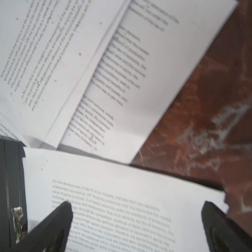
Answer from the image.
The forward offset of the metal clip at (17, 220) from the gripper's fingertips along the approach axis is 6.0 cm.
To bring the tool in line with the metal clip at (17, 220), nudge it left.
